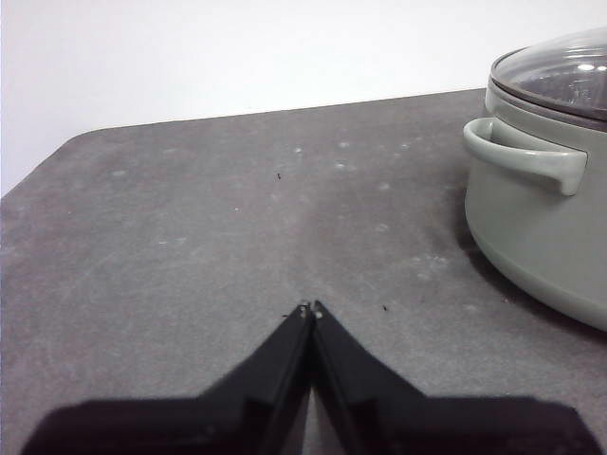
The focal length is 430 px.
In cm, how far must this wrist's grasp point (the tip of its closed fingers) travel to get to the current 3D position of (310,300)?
19.2

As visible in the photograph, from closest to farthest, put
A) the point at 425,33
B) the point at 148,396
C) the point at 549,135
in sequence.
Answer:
the point at 549,135 < the point at 148,396 < the point at 425,33

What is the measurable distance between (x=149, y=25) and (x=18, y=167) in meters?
0.34

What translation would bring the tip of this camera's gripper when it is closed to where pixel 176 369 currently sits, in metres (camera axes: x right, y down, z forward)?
(-0.085, 0.064, 0.144)

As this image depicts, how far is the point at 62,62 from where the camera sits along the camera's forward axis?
0.68 meters

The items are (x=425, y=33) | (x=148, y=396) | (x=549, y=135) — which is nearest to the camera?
(x=549, y=135)

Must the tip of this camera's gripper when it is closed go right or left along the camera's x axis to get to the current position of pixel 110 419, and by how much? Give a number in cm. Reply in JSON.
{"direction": "left", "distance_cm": 2.5}

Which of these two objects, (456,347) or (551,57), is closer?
(456,347)

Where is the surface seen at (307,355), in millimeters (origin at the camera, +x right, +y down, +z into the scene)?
(-1, 33, 112)

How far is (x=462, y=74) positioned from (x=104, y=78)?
0.61 metres

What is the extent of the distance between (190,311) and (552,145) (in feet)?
0.85

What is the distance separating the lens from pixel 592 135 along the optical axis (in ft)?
0.70

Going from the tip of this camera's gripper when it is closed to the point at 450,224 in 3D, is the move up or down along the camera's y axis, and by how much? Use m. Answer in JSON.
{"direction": "up", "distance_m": 0.030}

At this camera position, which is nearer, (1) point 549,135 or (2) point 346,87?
(1) point 549,135

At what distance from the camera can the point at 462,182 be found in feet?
1.53

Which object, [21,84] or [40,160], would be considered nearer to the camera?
[21,84]

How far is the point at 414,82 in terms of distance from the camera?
0.78 m

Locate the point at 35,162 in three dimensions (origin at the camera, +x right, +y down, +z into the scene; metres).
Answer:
(-0.477, -0.114, 0.752)

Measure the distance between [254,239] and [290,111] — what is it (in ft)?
1.33

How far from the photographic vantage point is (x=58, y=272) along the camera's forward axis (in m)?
0.38

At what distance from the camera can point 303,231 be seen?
0.41m

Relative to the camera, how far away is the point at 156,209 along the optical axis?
46.9cm

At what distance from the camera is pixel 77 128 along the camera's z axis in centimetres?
73.6

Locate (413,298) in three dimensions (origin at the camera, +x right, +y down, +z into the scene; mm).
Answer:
(76, 52, 316)

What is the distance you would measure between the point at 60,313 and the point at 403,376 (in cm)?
25.9

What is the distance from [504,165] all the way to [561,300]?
97mm

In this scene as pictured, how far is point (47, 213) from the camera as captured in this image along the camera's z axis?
0.48 metres
